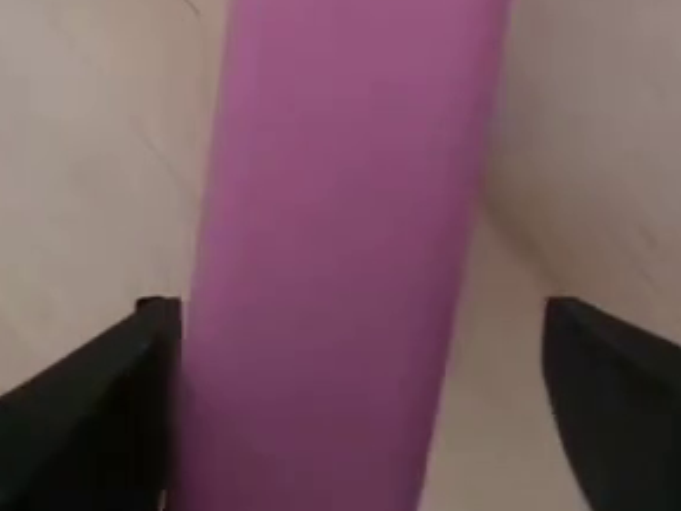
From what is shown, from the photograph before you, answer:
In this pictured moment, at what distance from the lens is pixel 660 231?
151 millimetres

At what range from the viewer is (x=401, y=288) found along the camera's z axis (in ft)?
0.279

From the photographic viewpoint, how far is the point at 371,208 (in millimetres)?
84

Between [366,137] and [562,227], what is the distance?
0.263 feet

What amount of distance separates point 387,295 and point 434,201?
0.46 inches

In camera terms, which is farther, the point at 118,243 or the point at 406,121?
the point at 118,243

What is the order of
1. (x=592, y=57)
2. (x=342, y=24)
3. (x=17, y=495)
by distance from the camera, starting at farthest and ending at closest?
(x=592, y=57) > (x=342, y=24) > (x=17, y=495)

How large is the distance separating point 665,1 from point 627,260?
50mm

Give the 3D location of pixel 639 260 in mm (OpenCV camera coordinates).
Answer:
(58, 1, 152)

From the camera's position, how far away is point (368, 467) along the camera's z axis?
0.086m

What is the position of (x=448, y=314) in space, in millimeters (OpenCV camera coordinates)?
(12, 7, 88)

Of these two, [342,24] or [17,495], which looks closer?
[17,495]

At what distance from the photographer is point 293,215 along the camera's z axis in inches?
3.32

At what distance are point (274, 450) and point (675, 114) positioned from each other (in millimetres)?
106

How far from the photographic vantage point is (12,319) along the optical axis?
0.543 ft

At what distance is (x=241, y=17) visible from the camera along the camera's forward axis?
84 mm

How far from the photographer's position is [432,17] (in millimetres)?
83

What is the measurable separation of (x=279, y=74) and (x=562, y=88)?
0.083 metres

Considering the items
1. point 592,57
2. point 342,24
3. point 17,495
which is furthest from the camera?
point 592,57

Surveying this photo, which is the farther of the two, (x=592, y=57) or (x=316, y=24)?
(x=592, y=57)

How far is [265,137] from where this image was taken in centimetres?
8.4

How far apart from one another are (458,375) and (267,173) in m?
0.088

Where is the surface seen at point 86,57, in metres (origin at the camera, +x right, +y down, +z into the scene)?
(-0.054, -0.042, 0.155)
